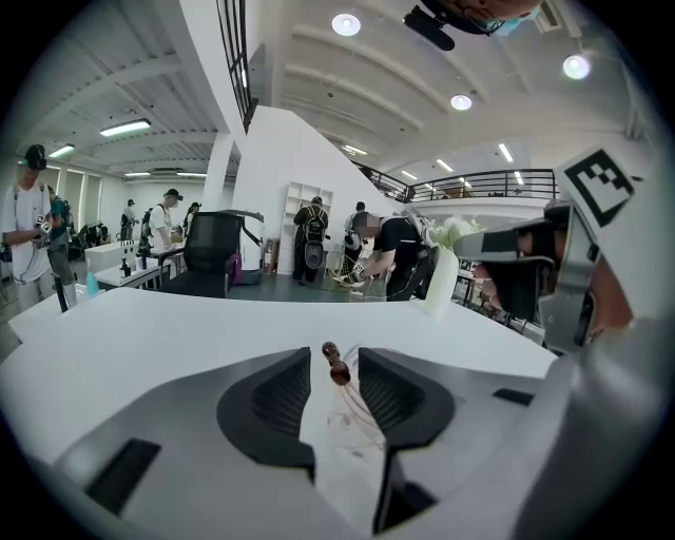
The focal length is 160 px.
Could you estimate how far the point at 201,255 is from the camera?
1149 millimetres

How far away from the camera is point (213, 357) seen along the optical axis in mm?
207

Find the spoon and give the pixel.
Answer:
(335, 363)

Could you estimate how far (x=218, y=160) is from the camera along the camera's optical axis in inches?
78.68

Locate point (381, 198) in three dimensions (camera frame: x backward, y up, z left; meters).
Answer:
(-4.083, 1.952, -1.278)

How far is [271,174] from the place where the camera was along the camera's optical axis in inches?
119.53

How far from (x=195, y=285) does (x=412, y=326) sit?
1.426m

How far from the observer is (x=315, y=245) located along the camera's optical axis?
2653mm

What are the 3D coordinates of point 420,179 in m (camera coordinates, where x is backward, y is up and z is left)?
(-7.970, 5.270, -5.003)

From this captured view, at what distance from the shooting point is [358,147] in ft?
22.977

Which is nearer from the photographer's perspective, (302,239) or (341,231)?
(302,239)

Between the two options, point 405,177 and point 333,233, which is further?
point 405,177

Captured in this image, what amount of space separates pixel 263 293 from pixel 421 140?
316.67 inches

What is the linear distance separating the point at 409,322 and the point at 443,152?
7281mm

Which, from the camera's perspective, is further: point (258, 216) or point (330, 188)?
point (330, 188)

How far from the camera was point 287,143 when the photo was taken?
2951 millimetres

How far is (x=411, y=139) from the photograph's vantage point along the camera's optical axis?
18.215ft

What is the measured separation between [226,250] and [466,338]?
5.380 feet
